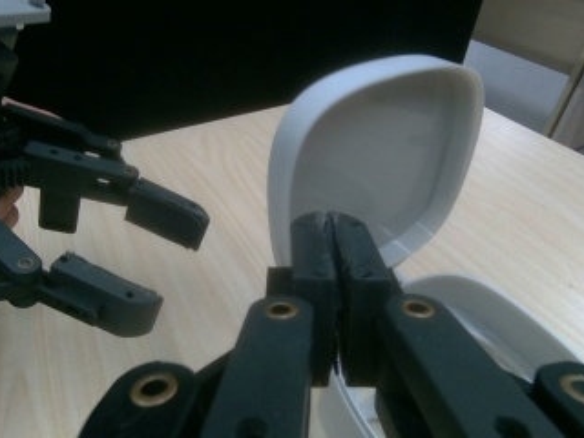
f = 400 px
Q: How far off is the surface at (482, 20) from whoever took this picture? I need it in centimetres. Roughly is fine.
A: 163 centimetres
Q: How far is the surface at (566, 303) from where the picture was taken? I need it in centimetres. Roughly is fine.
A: 27 centimetres
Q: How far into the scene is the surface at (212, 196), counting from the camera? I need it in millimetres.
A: 348 millimetres
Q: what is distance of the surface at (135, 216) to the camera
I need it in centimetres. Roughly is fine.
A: 20 centimetres
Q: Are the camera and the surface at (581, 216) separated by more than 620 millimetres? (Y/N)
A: N
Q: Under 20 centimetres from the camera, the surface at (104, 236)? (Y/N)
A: N
